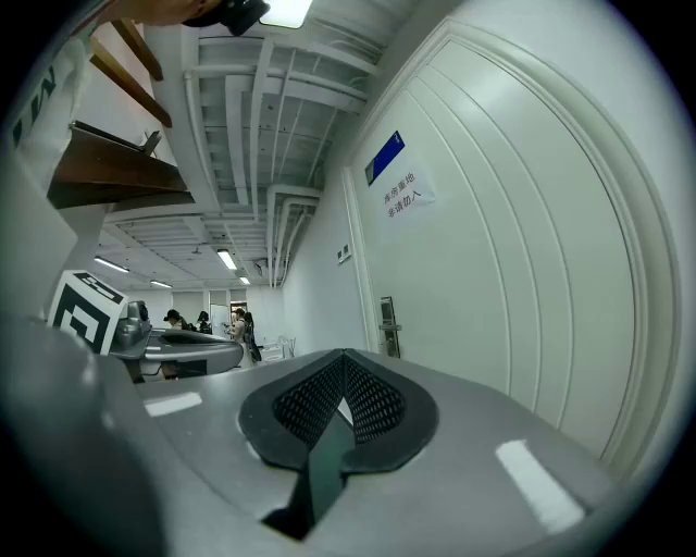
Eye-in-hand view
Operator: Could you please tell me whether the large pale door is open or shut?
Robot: It is shut.
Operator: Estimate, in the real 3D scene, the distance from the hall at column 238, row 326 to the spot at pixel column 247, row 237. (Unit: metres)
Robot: Somewhere around 1.69 m.
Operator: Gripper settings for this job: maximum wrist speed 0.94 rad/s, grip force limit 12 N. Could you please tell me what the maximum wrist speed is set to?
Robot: 0.94 rad/s
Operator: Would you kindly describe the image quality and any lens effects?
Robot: The view has strong fisheye distortion with dark corners, and the nearest grey part at the lower left is blurry.
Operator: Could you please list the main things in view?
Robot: A pale door with a paper notice and a blue sign, a grey gripper, a cube with a black-and-white marker, ceiling pipes and lights, and some people in the background.
